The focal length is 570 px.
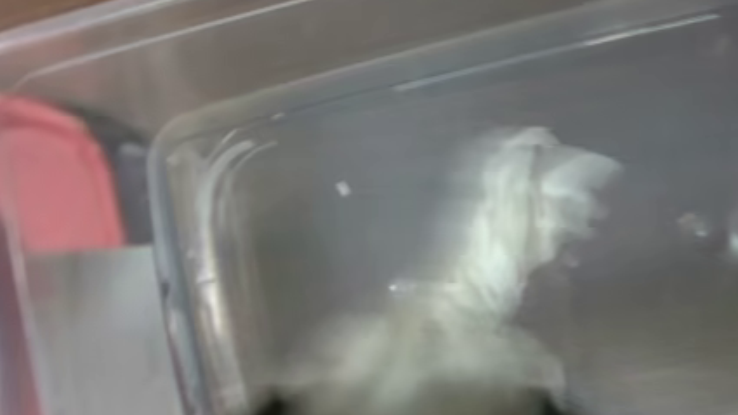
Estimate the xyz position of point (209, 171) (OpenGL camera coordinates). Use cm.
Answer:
(-6.6, 1.5, -24.2)

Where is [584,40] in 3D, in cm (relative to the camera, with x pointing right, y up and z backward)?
(8.8, 6.8, -22.2)

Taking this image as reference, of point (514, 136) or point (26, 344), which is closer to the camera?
point (26, 344)

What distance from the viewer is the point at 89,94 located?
182mm

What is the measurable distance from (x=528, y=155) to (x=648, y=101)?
5.3 cm

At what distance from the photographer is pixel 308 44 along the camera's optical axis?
18.6 cm

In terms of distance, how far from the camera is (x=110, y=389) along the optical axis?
0.183 meters

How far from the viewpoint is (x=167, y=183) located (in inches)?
9.44

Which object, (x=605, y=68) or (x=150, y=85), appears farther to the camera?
(x=605, y=68)

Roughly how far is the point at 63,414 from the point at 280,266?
0.313 ft

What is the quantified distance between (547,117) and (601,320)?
3.33 inches

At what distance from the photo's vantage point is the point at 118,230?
0.700 feet

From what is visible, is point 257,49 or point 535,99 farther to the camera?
point 535,99

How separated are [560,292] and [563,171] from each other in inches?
1.93

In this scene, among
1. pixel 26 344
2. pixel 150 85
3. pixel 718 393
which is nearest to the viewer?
pixel 26 344

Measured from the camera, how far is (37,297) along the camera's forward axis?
0.165m

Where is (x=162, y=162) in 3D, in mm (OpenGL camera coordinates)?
(-85, 19, -239)

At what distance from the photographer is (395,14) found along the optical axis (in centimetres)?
17.4

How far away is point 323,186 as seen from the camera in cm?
23.7

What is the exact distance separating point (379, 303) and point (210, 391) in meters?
0.079

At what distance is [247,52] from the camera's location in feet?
0.591

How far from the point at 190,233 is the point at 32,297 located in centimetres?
8.2

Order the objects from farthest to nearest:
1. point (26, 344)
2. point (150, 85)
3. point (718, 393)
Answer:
point (718, 393) > point (150, 85) > point (26, 344)
